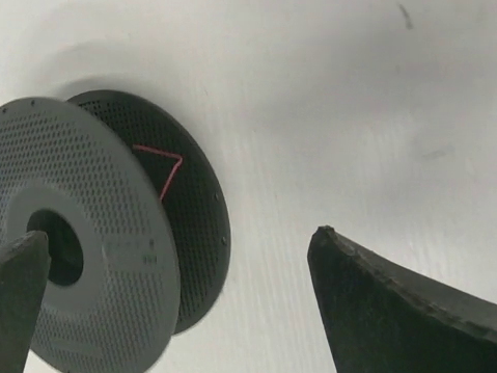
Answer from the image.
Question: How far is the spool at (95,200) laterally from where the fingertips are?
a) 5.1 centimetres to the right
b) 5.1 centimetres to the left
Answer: b

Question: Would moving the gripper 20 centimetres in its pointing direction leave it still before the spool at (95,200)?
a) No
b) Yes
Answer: a

